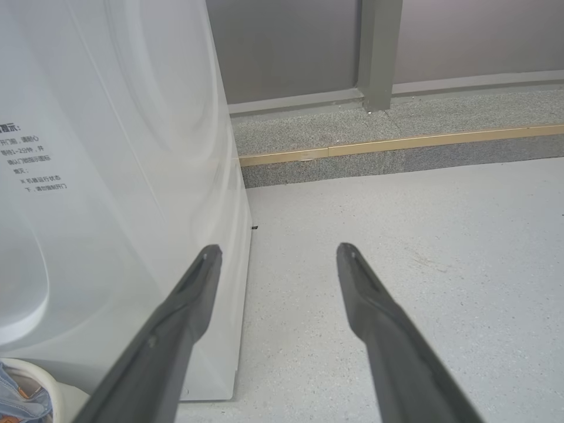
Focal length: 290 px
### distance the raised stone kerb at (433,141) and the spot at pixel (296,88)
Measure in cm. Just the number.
53.3

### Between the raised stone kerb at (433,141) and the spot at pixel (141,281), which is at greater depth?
raised stone kerb at (433,141)

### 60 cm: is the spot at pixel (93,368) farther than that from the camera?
No

